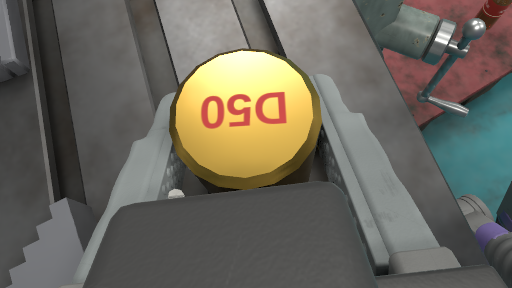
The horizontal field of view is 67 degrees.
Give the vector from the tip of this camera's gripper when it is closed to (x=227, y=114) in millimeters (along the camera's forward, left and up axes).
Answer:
(-46, 5, -9)

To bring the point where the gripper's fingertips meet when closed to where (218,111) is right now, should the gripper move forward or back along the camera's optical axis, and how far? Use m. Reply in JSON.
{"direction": "back", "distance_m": 0.046}

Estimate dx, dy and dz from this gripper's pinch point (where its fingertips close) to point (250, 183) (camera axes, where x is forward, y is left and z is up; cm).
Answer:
(-5.2, -0.2, -3.0)

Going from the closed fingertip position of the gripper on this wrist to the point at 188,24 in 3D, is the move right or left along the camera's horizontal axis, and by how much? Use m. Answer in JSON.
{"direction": "left", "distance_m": 0.038}

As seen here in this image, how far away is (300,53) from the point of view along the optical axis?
22.4 centimetres

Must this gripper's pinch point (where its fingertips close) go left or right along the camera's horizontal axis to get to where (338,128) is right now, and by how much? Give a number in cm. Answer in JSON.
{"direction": "right", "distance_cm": 3.0}

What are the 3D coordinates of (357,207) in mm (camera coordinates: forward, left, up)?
(92, -24, -15)

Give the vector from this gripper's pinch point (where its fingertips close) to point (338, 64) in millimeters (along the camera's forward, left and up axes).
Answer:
(52, -51, 27)

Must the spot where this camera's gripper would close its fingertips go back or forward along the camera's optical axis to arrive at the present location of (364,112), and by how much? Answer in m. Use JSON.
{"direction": "forward", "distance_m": 0.041}

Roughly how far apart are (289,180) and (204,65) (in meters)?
0.047

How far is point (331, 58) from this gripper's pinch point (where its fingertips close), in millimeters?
77

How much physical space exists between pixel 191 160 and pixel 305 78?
0.045 metres

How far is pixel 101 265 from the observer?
0.043 metres

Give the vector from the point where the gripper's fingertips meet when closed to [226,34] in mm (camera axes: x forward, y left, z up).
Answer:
(64, 14, 47)

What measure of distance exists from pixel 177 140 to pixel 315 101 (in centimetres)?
4.5

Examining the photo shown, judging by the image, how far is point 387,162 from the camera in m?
0.105

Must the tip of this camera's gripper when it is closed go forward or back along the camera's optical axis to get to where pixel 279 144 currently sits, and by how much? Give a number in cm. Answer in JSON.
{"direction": "back", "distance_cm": 5.0}

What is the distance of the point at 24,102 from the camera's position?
0.741ft

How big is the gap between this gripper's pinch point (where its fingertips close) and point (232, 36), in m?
0.079

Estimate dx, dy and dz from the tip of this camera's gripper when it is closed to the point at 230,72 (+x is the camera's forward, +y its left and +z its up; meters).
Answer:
(-0.041, 0.005, 0.005)
